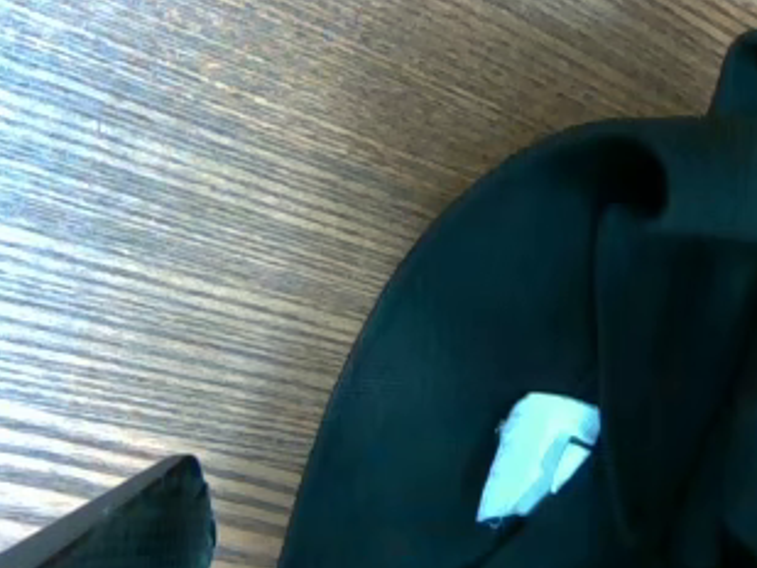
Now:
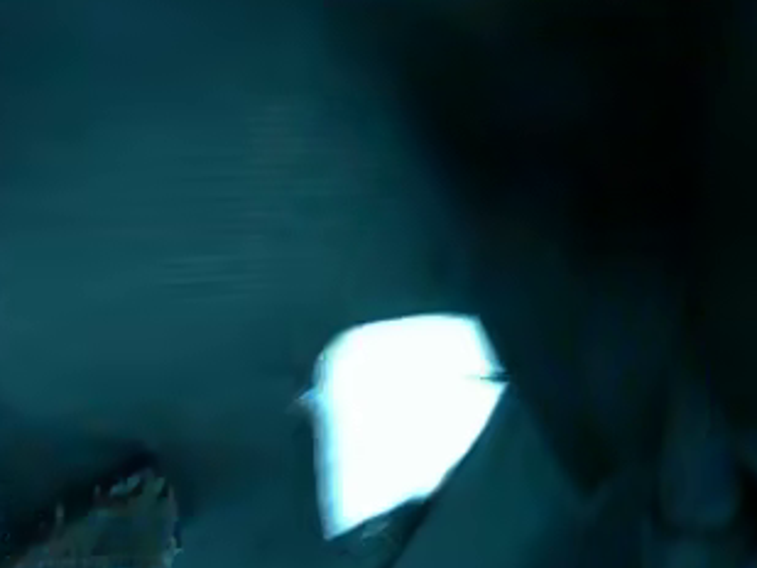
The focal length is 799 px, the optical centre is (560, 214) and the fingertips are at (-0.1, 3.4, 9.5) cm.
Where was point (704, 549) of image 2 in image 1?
out of view
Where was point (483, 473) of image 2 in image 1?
[563, 507]
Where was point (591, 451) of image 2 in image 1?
[637, 510]
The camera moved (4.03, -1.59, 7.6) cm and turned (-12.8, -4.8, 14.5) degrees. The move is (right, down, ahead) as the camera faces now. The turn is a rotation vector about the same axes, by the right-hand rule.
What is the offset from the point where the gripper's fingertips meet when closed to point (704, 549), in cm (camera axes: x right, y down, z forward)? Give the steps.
Match in image 1: out of view, so can't triangulate
Estimated depth ≈ 11.4 cm
Right of the camera = (x - centre x) * depth / focal length = (704 - 560) * 11.4 / 799 = 2.1 cm
Down from the camera = (y - centre y) * depth / focal length = (549 - 214) * 11.4 / 799 = 4.8 cm
From the fingertips = (right, down, depth) - fingertips = (2.1, 4.8, 11.4) - (-0.1, 3.4, 9.5) = (2.2, 1.4, 1.9) cm
Between the fingers? no
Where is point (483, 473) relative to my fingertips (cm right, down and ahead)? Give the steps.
Match in image 1: (563, 507)
Lens distortion: small
With the camera's turn undone = (563, 507) rotated by (12.8, 4.8, -14.5) degrees = (676, 302)
Parallax in x = 676 - 483 = 193 px
Pixels from centre = 676 - 560 = 116 px
Depth = (focal length * move right - pixels from centre * move ahead) / parallax = (799 * 4.03 - 116 * 7.6) / 193 = (3219.97 - 881.6) / 193 = 2338.37 / 193 = 12.1 cm
Right of the camera = (x - centre x) * depth / focal length = (483 - 560) * 12.1 / 799 = -1.2 cm
Down from the camera = (y - centre y) * depth / focal length = (473 - 214) * 12.1 / 799 = 3.9 cm
From the fingertips = (right, down, depth) - fingertips = (-1.2, 3.9, 12.1) - (-0.1, 3.4, 9.5) = (-1.1, 0.5, 2.6) cm
Between the fingers? no
